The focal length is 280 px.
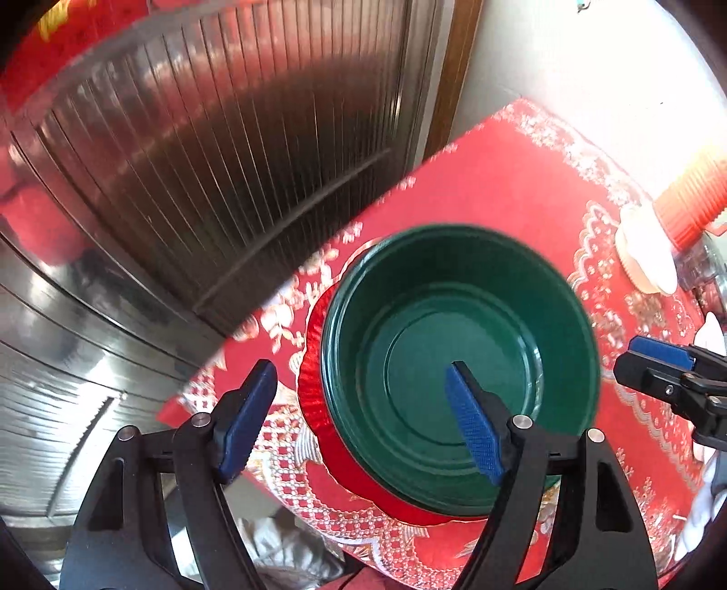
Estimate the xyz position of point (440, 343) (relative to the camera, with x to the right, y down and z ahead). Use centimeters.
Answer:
(5.8, 3.4, 19.3)

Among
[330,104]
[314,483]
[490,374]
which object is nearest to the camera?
[314,483]

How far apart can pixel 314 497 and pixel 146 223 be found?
35.5 centimetres

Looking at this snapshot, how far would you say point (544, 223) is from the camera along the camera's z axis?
0.894ft

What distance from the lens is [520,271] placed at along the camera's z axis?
17.6 centimetres

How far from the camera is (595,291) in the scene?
23.7cm

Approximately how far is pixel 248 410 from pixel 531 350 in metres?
0.194

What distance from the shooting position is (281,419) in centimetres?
18.2

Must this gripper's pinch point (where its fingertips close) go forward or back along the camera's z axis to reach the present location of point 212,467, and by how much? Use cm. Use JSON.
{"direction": "back", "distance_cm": 7.3}

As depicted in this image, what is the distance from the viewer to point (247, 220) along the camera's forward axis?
436 millimetres

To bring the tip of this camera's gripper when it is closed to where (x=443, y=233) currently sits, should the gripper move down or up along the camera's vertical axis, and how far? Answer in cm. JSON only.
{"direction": "up", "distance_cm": 7.6}

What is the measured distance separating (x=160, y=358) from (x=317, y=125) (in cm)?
50.1

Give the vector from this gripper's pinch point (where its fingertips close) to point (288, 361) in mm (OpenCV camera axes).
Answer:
(-53, 13, 71)

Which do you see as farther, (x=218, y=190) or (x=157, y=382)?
(x=157, y=382)

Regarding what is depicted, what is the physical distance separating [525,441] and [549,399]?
5.34 inches

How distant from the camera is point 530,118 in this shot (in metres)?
0.404

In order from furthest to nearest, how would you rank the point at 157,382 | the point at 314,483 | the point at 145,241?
the point at 157,382 > the point at 145,241 > the point at 314,483

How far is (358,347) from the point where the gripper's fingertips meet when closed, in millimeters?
49

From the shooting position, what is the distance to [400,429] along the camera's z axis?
0.541 feet

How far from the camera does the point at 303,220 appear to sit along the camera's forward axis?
0.563 metres

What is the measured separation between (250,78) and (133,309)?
14.11 inches

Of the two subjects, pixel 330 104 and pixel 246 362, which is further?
pixel 330 104

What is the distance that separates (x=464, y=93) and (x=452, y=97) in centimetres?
4.1

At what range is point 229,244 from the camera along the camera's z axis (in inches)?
17.15

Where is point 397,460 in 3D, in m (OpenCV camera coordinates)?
(0.023, 0.101, 0.150)

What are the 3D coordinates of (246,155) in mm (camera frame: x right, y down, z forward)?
(-162, -203, 343)

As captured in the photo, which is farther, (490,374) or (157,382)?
(157,382)
